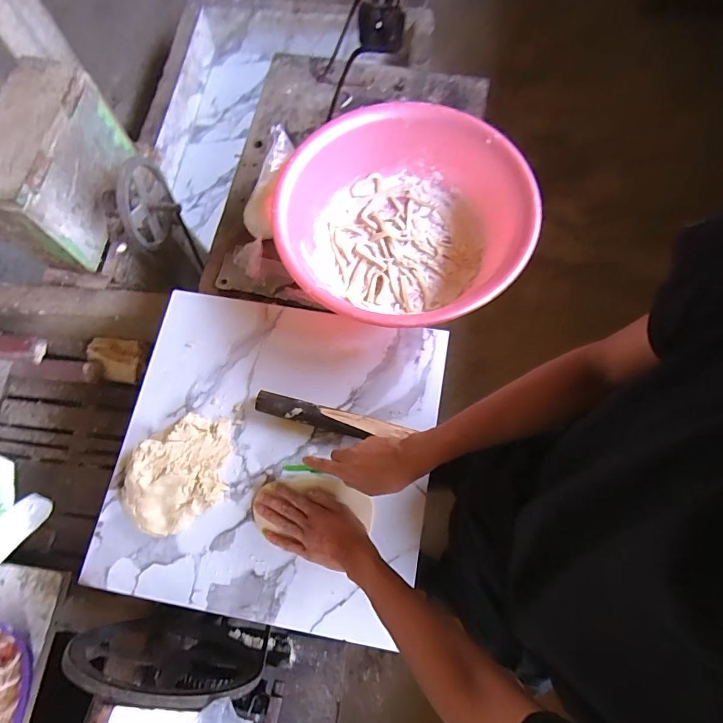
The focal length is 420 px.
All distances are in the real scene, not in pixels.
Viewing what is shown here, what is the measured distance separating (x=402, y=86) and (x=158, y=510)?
3.175ft

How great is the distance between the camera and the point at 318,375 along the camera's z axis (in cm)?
70.5

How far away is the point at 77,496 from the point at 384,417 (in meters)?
0.863

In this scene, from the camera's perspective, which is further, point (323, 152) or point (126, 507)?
point (323, 152)

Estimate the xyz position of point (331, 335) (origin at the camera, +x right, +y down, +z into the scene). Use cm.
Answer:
(-5.3, -4.3, 73.5)

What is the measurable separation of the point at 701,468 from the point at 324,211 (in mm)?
711

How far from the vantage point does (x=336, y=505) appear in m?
0.600

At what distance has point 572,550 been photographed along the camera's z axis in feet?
0.983

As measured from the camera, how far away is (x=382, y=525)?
24.14 inches

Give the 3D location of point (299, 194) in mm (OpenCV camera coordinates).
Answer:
(-106, -283, 735)

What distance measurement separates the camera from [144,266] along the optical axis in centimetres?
108.1

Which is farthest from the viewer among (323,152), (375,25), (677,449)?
(323,152)

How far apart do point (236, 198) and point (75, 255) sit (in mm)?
396

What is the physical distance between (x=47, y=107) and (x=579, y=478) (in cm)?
110.1

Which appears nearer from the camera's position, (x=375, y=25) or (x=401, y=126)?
(x=375, y=25)

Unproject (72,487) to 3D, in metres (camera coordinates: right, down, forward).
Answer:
(-0.729, 0.319, 1.031)

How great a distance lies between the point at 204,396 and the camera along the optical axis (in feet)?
2.290

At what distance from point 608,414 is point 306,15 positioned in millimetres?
2368

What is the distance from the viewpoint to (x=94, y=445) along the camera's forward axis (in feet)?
3.508

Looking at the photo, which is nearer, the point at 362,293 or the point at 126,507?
the point at 126,507

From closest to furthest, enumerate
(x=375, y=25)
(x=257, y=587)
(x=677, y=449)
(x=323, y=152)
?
(x=677, y=449) < (x=257, y=587) < (x=375, y=25) < (x=323, y=152)

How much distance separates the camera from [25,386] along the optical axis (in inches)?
43.86

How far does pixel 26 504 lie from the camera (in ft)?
2.666
